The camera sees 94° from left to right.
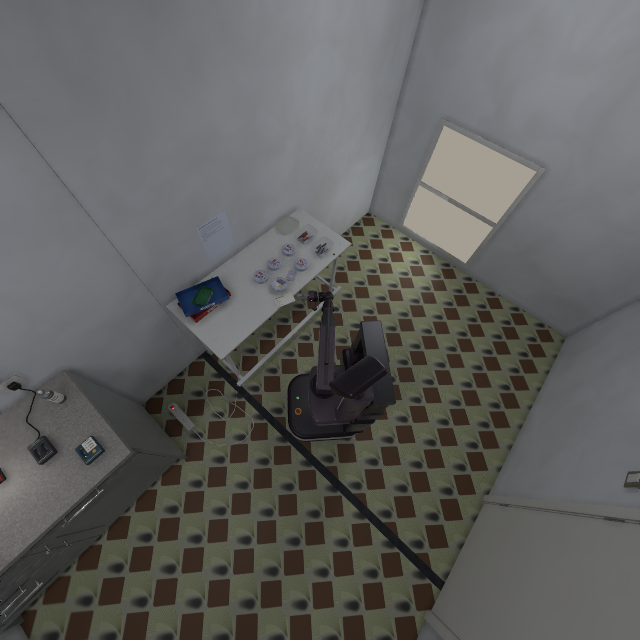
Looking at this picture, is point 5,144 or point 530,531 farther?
point 530,531

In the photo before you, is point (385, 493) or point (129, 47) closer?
point (129, 47)

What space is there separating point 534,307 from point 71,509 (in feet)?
12.389

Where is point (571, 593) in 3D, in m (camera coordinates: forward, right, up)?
(1.256, 1.059, -1.152)

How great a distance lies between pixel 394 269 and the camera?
3.221 meters

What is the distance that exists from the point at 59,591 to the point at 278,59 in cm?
331.2

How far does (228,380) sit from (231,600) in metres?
1.438

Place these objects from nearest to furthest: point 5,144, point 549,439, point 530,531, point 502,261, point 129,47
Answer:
1. point 5,144
2. point 129,47
3. point 530,531
4. point 549,439
5. point 502,261

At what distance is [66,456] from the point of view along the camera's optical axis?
1412mm

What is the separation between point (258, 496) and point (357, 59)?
301.0 centimetres

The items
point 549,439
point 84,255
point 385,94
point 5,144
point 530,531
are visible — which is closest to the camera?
point 5,144

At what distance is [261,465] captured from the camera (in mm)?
2257

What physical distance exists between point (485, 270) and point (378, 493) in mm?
2364

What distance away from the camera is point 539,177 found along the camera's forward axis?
224.0cm

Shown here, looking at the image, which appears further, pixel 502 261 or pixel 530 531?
pixel 502 261

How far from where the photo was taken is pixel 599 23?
5.270 ft

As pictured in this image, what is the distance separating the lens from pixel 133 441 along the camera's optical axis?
5.199 feet

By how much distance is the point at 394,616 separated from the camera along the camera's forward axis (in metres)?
1.904

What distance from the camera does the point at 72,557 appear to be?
5.828 ft

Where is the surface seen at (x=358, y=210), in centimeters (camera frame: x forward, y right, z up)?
(335.7, 43.4, 123.3)

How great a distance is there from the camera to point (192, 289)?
6.215ft

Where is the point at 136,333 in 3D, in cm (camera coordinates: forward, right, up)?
(186.1, -114.5, -8.4)

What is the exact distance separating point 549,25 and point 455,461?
9.531 feet
